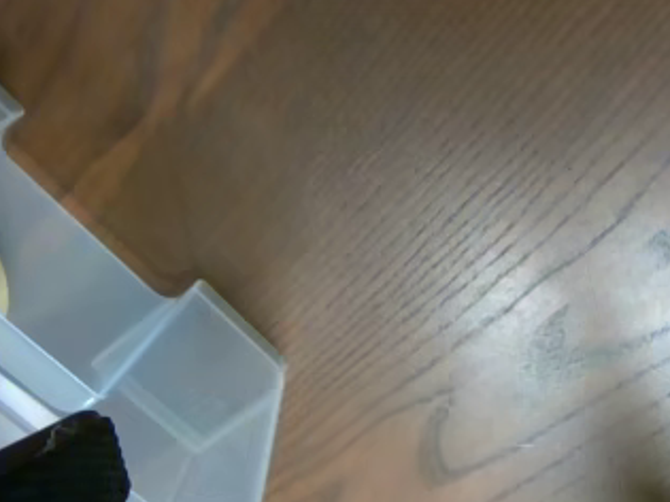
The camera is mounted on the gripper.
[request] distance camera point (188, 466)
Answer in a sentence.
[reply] Measured from the camera, point (188, 466) is 37.3 centimetres away.
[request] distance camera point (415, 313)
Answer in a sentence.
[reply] Measured from the camera, point (415, 313) is 32.6 centimetres away.
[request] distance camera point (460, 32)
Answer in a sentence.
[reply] Measured from the camera, point (460, 32) is 26.3 centimetres away.
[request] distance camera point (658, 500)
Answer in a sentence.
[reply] Measured from the camera, point (658, 500) is 35.7 centimetres away.
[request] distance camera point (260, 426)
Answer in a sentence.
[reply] Measured from the camera, point (260, 426) is 34.5 centimetres away.
